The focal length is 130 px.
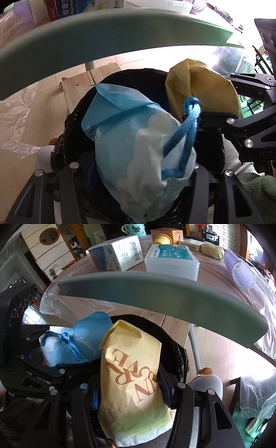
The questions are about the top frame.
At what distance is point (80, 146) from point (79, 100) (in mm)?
323

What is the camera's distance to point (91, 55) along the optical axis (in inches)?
3.10

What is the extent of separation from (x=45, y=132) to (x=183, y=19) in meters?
0.87

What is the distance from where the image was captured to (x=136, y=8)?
6.5 cm

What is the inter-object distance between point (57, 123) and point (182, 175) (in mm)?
818

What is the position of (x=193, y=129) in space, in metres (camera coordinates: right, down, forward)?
(0.032, 0.010, 0.068)

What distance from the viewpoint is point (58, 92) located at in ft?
2.51

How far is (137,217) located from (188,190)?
3.8 cm

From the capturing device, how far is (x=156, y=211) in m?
0.06

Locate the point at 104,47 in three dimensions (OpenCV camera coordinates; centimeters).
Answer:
(-2.3, -4.6, 7.9)

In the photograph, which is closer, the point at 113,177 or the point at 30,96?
the point at 113,177

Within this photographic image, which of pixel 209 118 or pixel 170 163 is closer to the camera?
pixel 170 163

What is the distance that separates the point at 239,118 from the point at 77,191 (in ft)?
0.44

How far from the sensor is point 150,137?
7.1 centimetres

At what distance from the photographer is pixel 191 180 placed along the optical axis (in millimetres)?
68

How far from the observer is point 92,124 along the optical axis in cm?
9.1

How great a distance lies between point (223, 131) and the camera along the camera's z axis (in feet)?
0.30

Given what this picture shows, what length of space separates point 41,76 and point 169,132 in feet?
0.31

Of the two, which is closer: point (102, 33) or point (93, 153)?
point (102, 33)

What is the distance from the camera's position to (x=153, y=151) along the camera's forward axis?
6.7cm

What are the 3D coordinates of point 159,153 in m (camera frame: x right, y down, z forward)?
(0.012, 0.023, 0.066)

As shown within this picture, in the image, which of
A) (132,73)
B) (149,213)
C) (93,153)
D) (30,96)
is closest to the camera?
(149,213)

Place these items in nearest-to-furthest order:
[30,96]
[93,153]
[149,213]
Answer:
[149,213]
[93,153]
[30,96]
